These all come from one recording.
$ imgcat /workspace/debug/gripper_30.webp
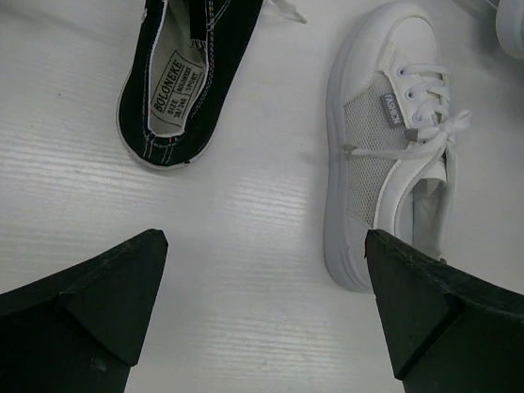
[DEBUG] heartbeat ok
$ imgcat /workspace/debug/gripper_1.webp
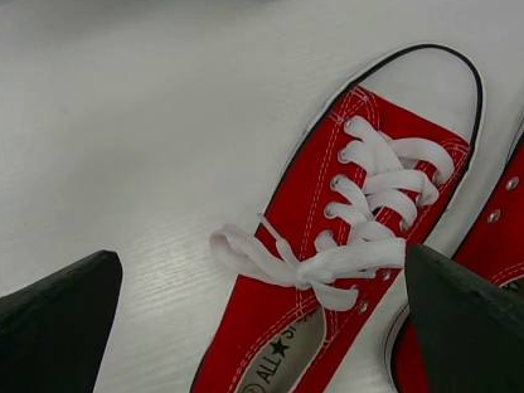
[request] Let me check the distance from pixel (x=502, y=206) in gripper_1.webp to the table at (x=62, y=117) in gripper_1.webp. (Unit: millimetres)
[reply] I get 261 mm.
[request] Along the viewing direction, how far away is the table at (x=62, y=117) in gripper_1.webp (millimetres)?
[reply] Around 316 mm.
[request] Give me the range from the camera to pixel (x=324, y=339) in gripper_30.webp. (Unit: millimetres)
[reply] About 297 mm.
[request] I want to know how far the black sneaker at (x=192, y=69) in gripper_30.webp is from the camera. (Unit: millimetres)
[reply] Depth: 260 mm.
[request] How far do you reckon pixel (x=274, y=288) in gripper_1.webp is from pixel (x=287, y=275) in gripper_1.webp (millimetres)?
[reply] Best guess: 22 mm.
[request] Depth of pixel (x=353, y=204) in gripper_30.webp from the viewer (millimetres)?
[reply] Looks like 268 mm.
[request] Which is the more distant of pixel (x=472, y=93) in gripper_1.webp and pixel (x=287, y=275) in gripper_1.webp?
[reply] Pixel (x=472, y=93) in gripper_1.webp, by depth.
